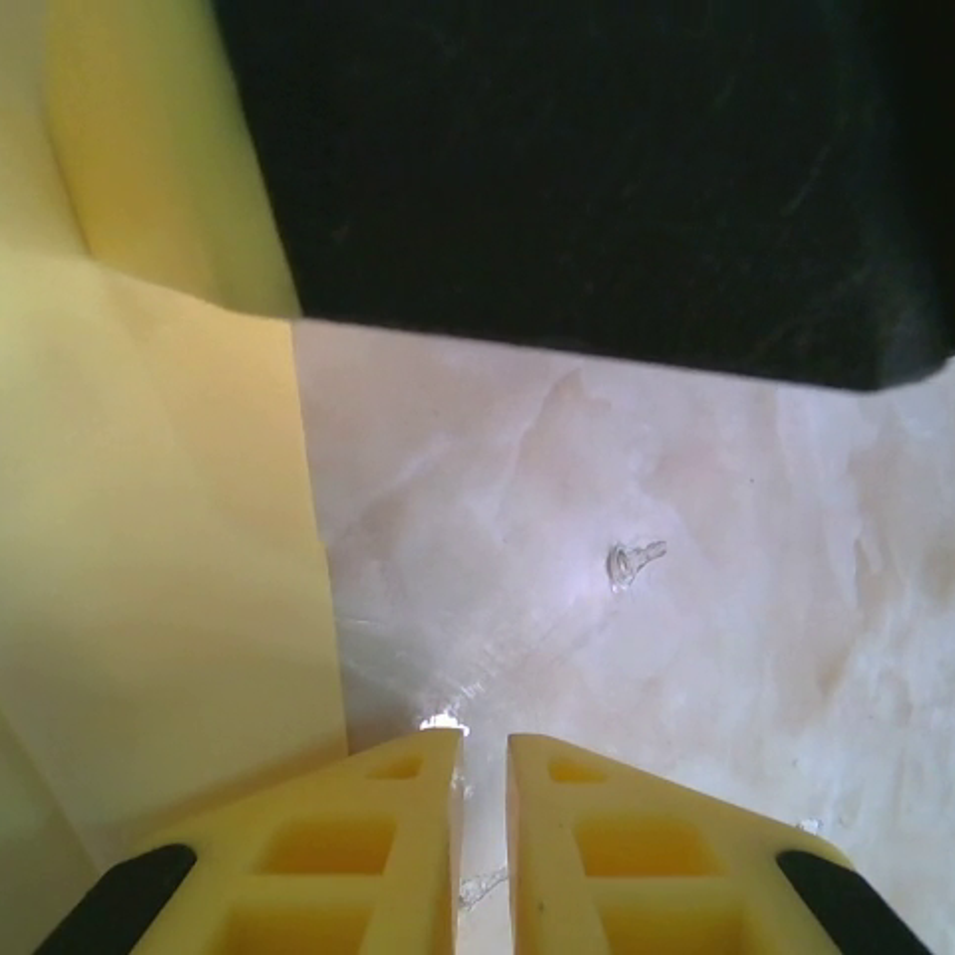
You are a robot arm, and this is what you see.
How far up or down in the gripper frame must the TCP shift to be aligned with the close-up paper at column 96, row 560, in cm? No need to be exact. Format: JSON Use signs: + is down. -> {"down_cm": -3}
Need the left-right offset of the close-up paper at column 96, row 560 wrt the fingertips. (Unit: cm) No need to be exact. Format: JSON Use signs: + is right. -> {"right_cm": -4}
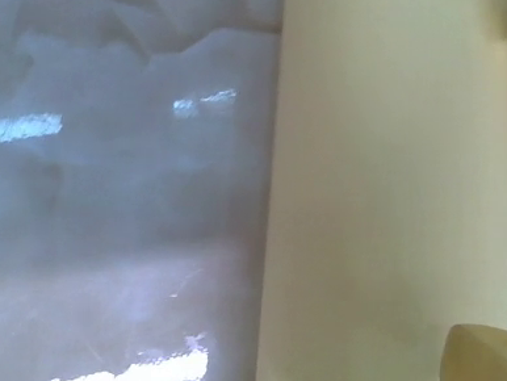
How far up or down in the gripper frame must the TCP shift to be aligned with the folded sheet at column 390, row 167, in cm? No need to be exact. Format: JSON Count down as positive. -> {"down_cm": -1}
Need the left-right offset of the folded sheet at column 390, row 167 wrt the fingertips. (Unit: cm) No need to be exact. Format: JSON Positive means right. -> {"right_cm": 5}
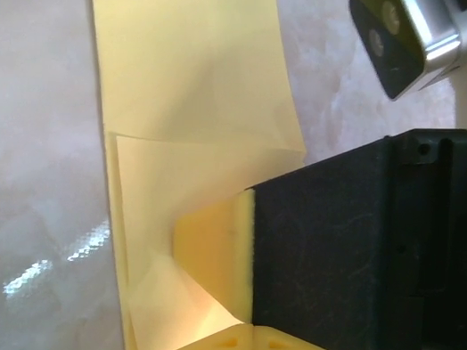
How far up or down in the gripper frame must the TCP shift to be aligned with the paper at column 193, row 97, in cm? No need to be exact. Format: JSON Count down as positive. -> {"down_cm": -5}
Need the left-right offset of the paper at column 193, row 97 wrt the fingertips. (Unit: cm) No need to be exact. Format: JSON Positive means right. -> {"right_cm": -2}
